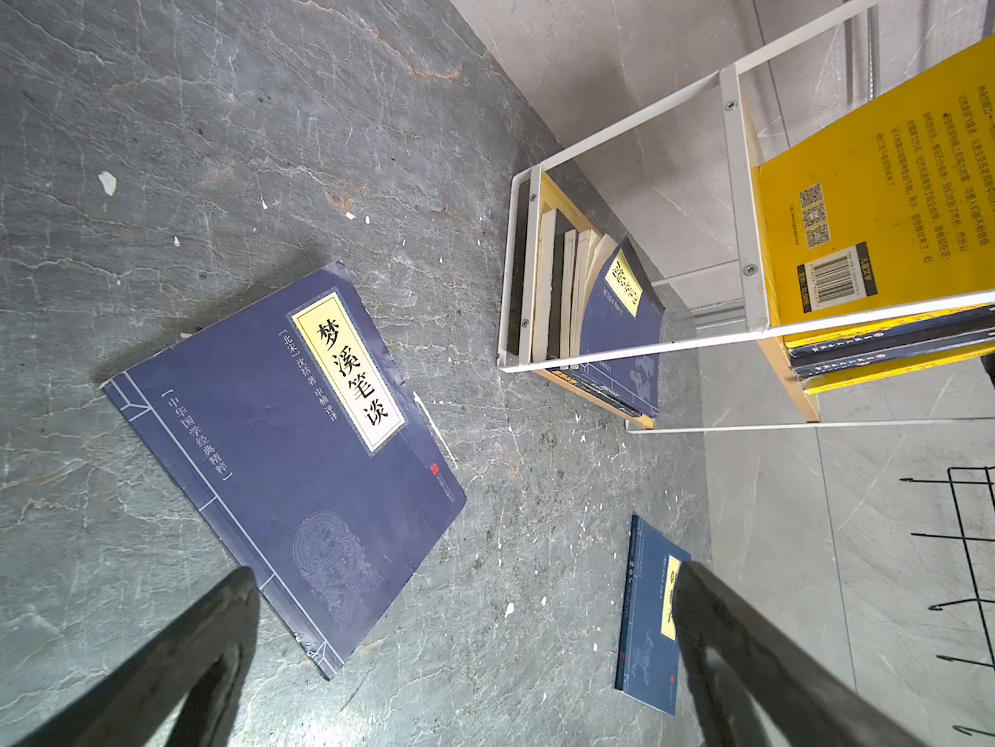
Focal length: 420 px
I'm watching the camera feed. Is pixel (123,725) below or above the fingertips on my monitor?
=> Below
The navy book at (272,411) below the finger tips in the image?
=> No
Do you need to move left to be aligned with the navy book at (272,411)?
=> Yes
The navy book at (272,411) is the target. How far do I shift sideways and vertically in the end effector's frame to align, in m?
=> 0.105 meters left, 0.041 meters down
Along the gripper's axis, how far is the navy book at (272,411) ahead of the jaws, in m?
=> 0.132 meters
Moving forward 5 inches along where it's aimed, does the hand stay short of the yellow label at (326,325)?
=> Yes
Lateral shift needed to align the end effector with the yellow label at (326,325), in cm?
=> 8.4 centimeters left
